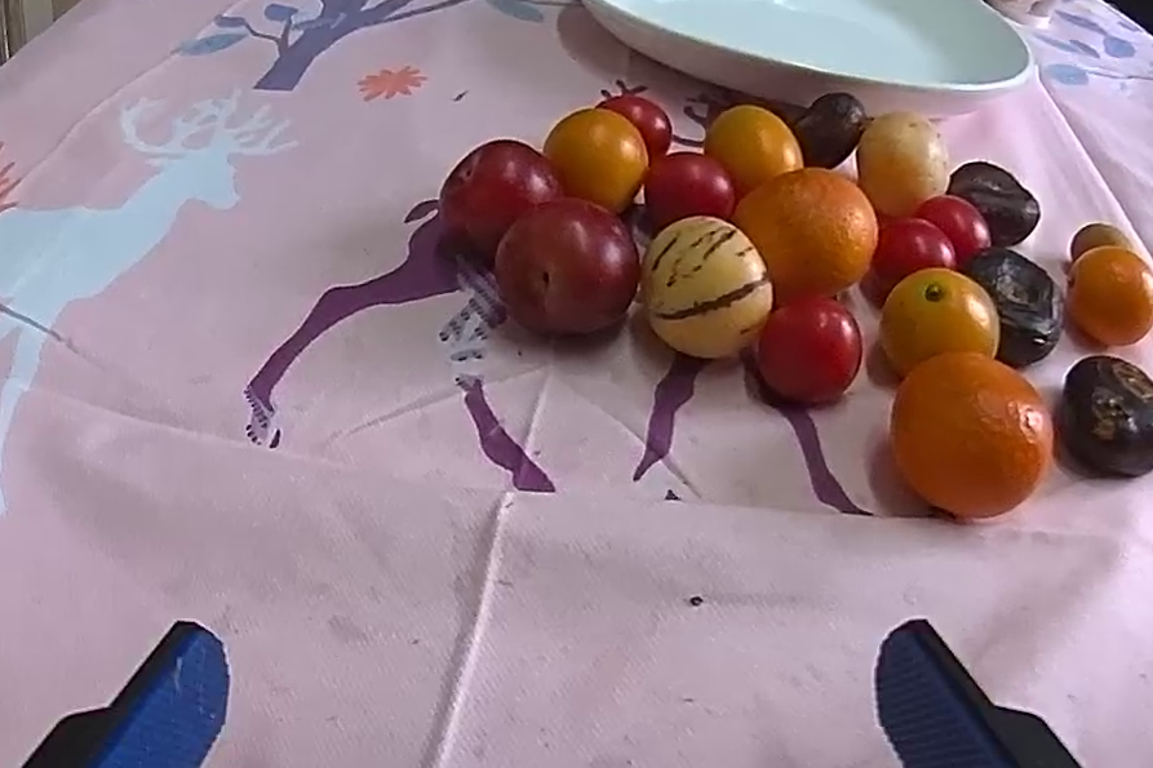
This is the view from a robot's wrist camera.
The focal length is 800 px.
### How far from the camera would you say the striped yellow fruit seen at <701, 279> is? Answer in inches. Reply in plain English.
The striped yellow fruit seen at <701, 279> is at a depth of 8.1 inches.

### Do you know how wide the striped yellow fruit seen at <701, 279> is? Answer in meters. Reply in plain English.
The width across the striped yellow fruit seen at <701, 279> works out to 0.035 meters.

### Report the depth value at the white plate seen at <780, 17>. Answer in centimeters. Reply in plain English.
From the lens, the white plate seen at <780, 17> is about 40.9 centimeters away.

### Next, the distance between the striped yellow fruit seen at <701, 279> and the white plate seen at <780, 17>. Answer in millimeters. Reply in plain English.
A straight line from the striped yellow fruit seen at <701, 279> to the white plate seen at <780, 17> would be 296 millimeters long.

